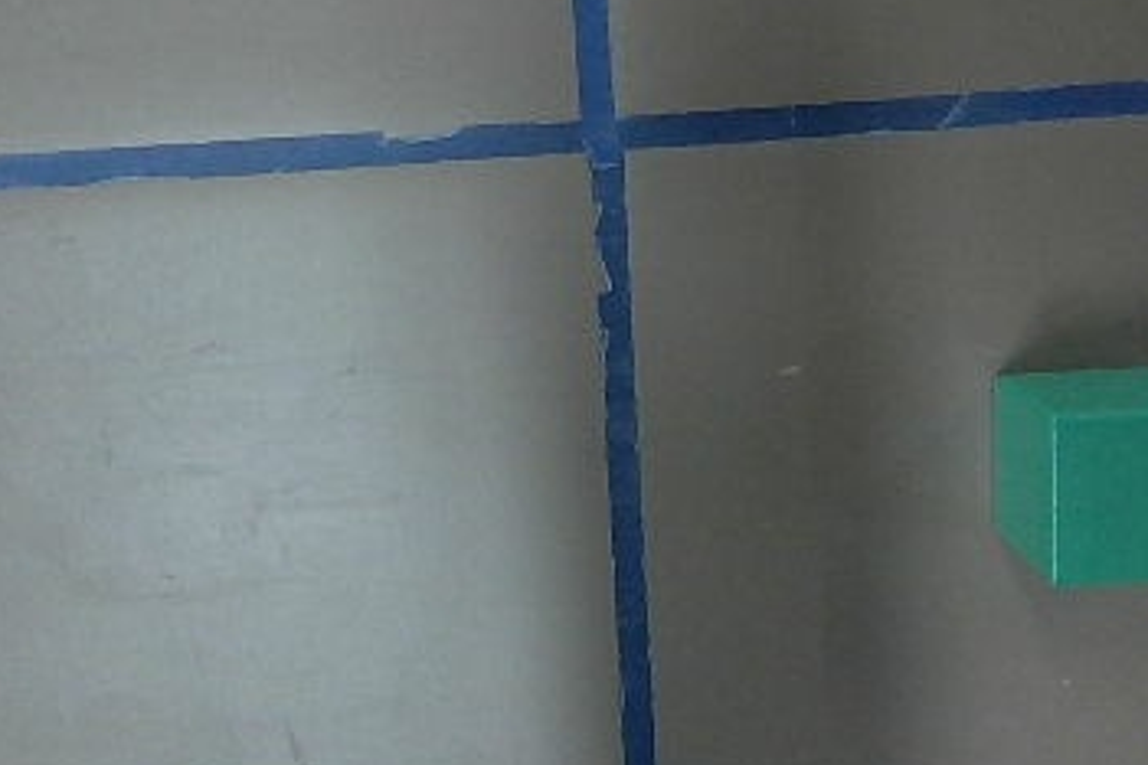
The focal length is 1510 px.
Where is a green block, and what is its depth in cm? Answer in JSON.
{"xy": [1113, 456], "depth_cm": 41.0}
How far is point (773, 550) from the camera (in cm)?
45.9
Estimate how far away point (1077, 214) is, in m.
0.447
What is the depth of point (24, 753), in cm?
45.9
